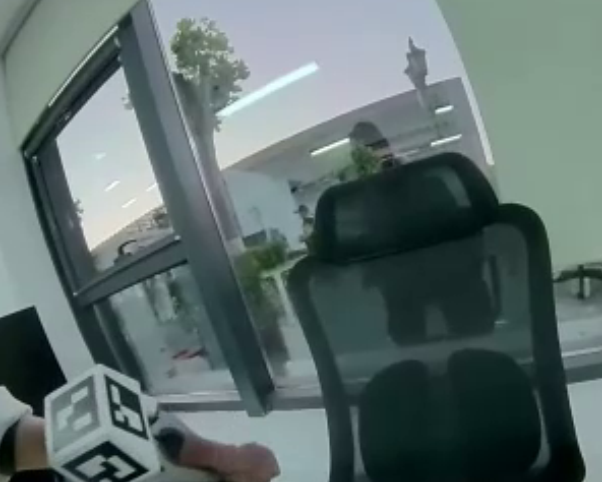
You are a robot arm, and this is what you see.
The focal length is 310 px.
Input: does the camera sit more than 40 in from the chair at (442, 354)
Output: no
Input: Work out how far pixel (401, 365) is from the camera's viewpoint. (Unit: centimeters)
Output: 51.2 cm
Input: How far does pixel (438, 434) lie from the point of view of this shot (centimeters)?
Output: 42.8 cm
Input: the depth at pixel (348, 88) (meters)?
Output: 0.906 m
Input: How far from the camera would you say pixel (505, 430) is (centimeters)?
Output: 39.2 cm
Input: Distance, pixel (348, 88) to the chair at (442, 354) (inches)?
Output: 30.3 in
